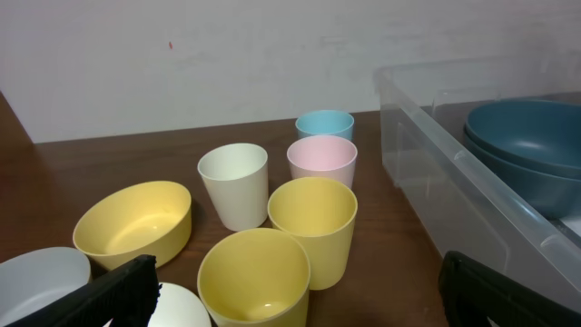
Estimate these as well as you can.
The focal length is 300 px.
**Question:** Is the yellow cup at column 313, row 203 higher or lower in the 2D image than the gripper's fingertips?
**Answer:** higher

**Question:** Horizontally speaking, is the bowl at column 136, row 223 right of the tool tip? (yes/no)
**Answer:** no

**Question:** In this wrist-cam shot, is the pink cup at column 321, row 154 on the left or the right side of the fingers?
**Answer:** right

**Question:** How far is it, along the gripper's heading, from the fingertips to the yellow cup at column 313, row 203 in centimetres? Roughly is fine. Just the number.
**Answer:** 18

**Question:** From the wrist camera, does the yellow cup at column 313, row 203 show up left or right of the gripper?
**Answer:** right

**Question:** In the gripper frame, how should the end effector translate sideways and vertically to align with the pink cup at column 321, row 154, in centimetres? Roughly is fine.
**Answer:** 3 to the right; 7 down

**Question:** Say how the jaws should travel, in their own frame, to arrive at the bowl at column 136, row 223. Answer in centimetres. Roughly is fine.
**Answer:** 20 to the left; 16 down; 23 forward

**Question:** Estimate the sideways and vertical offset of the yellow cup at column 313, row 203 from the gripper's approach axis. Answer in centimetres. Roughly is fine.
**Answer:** 2 to the right; 9 down

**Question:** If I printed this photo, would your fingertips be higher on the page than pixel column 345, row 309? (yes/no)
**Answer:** yes

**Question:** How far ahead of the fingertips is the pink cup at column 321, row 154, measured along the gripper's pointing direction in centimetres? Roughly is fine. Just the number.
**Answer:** 25

